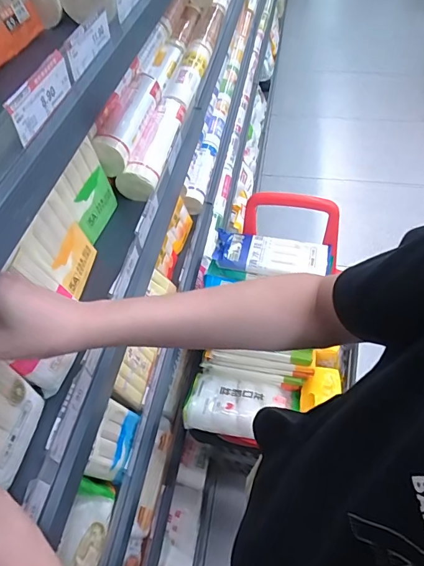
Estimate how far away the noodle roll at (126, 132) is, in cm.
76.5
